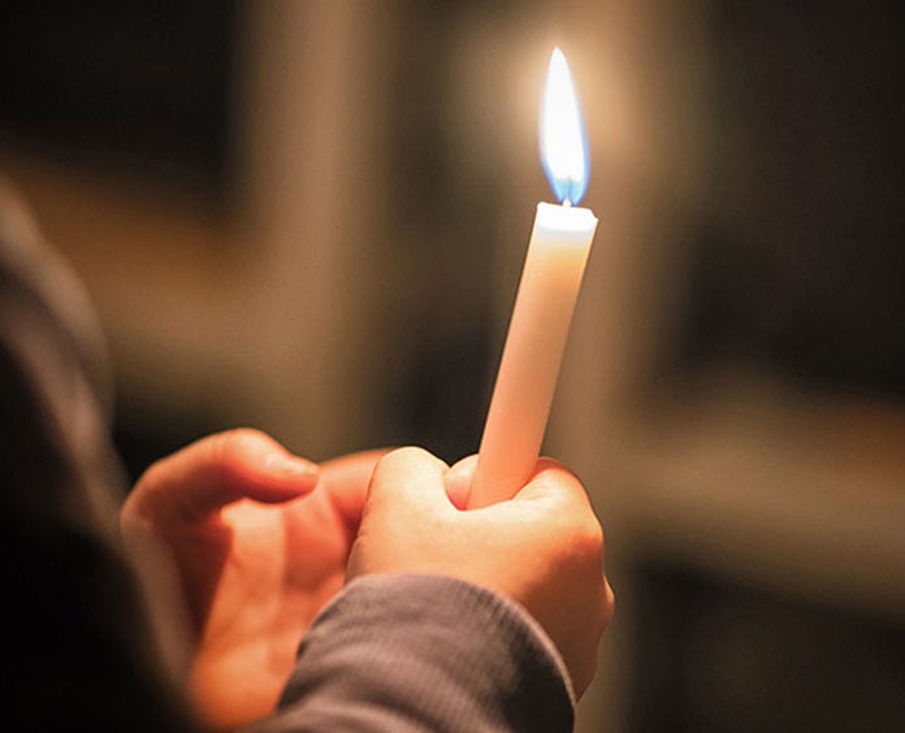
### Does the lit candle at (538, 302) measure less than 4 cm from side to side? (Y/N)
Y.

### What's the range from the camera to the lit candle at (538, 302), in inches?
23.0

